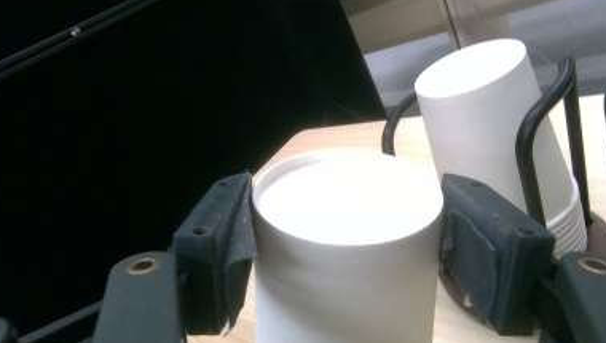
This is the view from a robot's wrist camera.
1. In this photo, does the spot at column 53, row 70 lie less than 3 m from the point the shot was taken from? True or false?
True
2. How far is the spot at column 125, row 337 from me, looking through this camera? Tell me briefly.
Roughly 0.05 m.
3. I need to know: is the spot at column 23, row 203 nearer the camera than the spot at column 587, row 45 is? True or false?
True
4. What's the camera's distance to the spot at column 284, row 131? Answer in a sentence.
It's roughly 1.60 m from the lens.
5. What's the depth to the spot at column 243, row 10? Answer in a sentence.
Its depth is about 1.44 m.
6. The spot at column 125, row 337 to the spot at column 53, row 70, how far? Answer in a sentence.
My estimate is 1.39 m.
